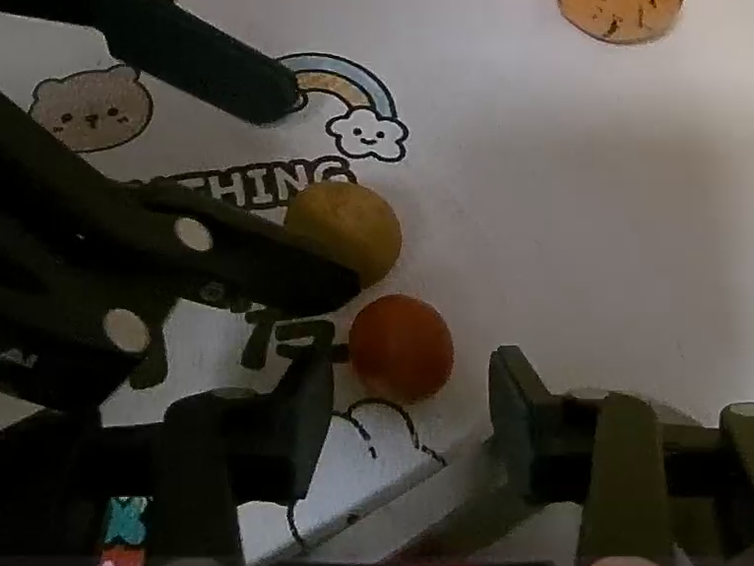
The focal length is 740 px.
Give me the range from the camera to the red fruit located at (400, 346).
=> From the lens, the red fruit located at (400, 346) is about 0.161 m away.
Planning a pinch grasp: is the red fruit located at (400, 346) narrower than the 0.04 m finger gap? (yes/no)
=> yes
